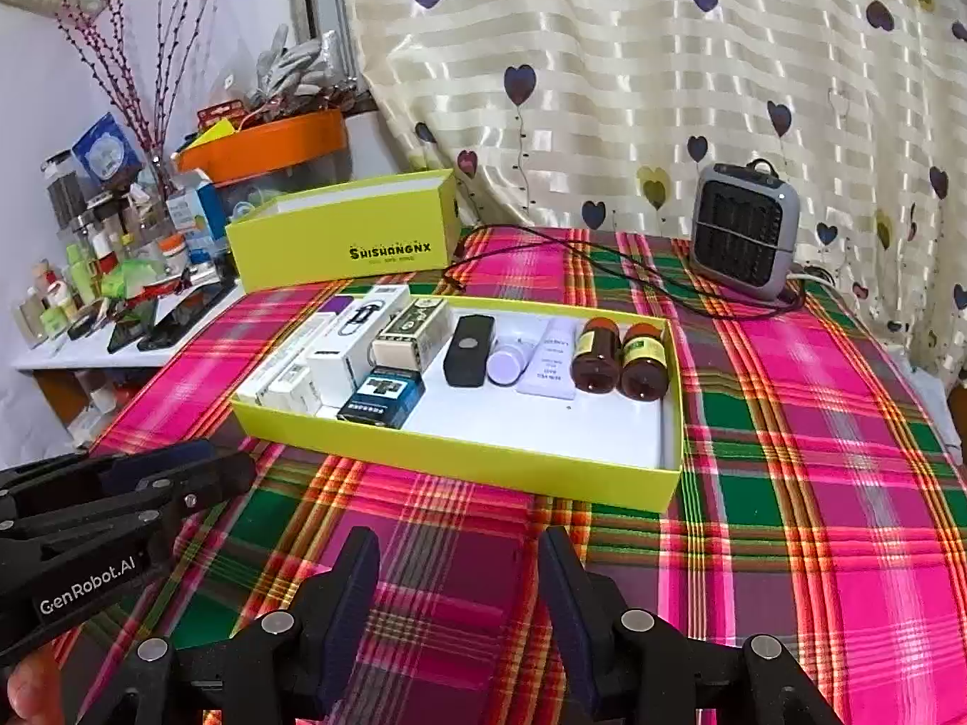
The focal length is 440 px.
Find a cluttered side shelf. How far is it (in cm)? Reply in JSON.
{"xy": [108, 317], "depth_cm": 56.5}
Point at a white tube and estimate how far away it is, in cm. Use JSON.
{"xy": [549, 360], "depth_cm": 29.3}
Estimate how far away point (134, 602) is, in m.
0.194
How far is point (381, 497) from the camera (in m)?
0.243
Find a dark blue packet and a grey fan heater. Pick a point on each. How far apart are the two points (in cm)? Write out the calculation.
Dark blue packet: pixel (380, 397), depth ≈ 27.5 cm
Grey fan heater: pixel (743, 232), depth ≈ 35.3 cm
Gap across the image ≈ 38.2 cm
Depth gap = 35.3 - 27.5 = 7.8 cm
Total distance = √(gap across the image² + depth gap²) = √(38.2² + 7.8²) = 39.0 cm
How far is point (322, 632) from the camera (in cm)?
7.5
